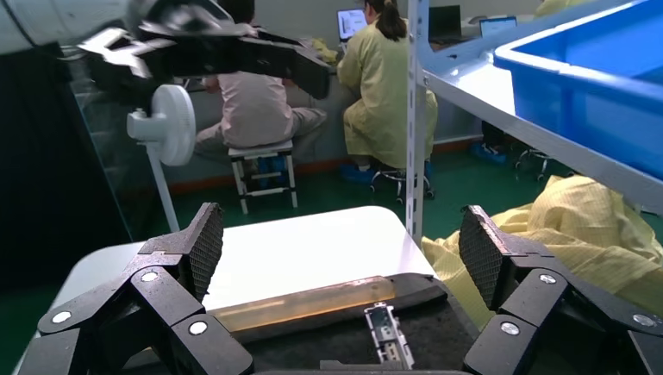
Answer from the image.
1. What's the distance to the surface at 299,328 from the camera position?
The depth is 45.4 cm.
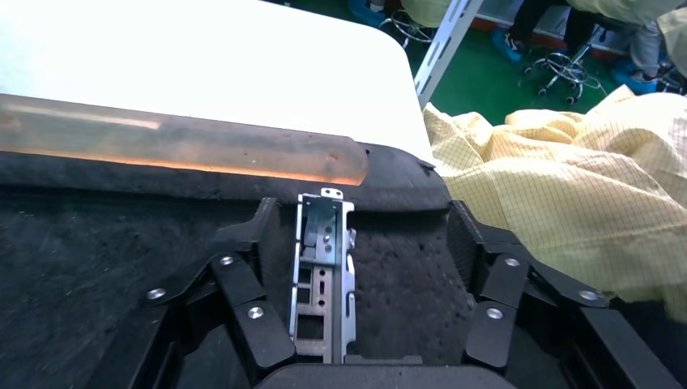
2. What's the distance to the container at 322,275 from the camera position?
The depth is 20.8 cm.
